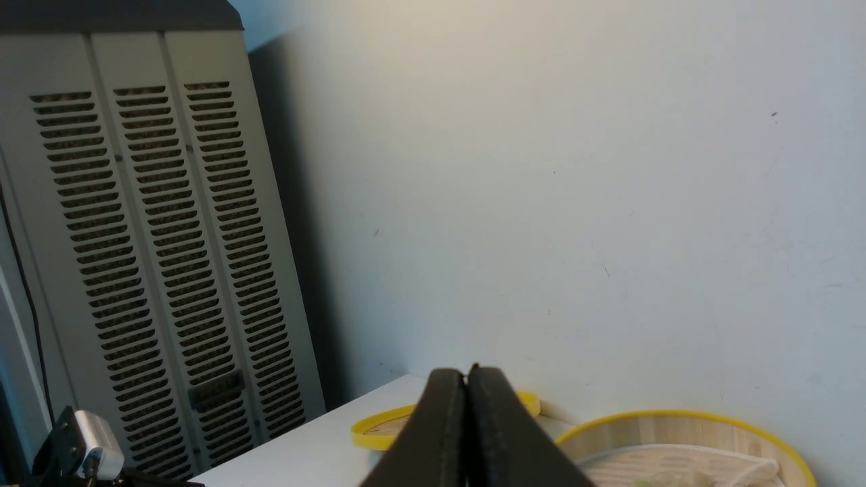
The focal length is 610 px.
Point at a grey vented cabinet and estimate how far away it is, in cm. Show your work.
Pixel: (148, 256)
Edges: (24, 255), (279, 198)
Span in pixels = sqrt((279 - 24)^2 + (255 - 198)^2) = 261 px
Actual span ≈ 43.7 cm
Depth = focal length * actual span / span in pixels = 610 * 43.7 / 261 = 102.1 cm
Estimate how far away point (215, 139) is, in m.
1.14
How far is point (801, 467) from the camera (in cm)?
58.6
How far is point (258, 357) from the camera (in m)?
1.21
